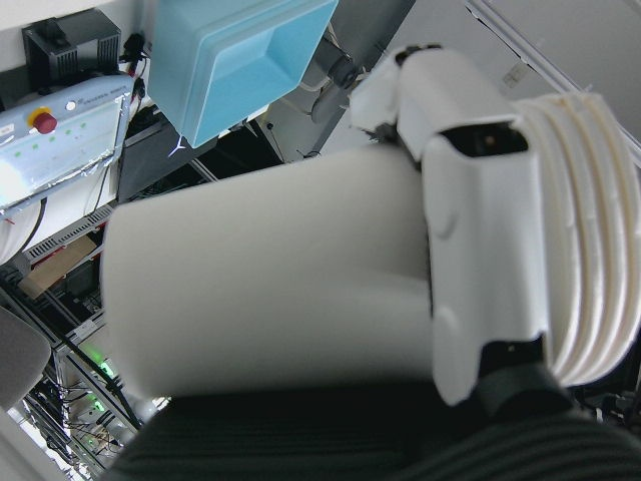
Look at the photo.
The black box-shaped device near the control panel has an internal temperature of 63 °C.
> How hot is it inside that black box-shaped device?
It is 63 °C inside the black device.
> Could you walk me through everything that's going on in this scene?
A large, smooth white rounded part and a white jointed piece fill the middle of the view, with pale ribbed material on the right and dark ribbed material along the bottom. Behind them are a light blue open container, a pale panel with a red button on a yellow base, and a small black box-shaped device. Further back there are metal frames, cables and a few green lights, so it looks like a workshop or lab.
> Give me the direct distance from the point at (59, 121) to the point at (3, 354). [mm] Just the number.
902
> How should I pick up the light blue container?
Grip it by its rim or opposite sides and keep it level in case there is something inside.
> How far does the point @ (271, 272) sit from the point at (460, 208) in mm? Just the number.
45
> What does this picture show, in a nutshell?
It shows a close-up of white mechanical parts in a cluttered technical workspace, with a light blue container and a control panel behind them.
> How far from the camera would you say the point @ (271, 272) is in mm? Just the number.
105
